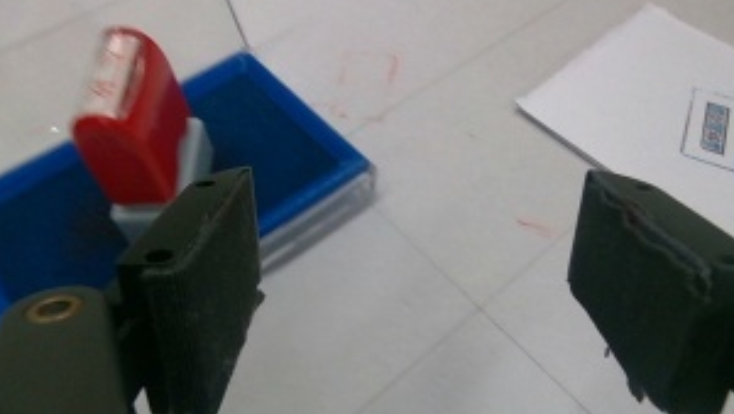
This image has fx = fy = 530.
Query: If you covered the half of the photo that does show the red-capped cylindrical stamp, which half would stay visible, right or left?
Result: right
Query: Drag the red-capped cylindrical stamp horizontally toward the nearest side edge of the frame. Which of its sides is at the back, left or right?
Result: right
